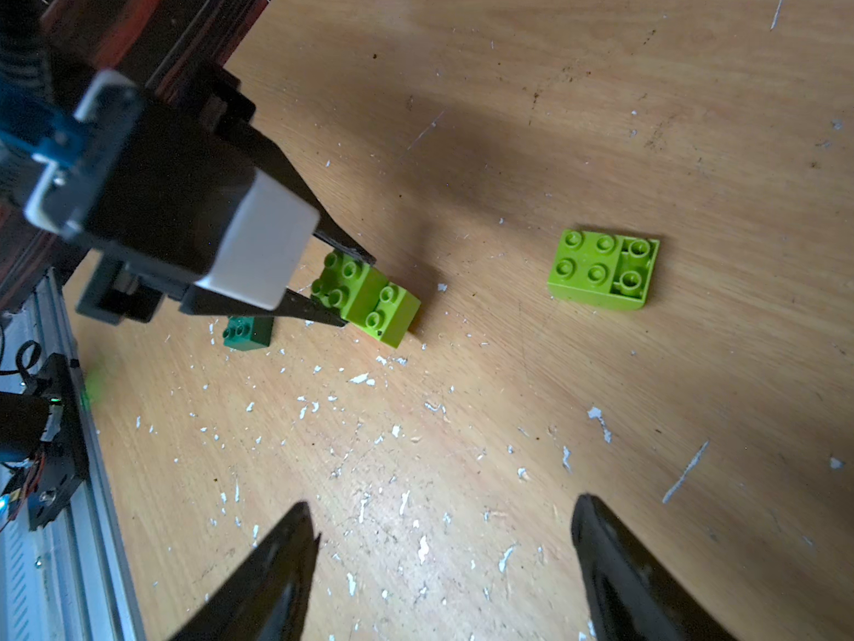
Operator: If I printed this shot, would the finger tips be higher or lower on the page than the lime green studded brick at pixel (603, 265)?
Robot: Lower
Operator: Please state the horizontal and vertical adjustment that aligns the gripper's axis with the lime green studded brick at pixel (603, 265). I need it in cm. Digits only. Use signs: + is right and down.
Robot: 8, -2
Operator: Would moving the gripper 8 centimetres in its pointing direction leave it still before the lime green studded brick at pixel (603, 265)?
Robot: Yes
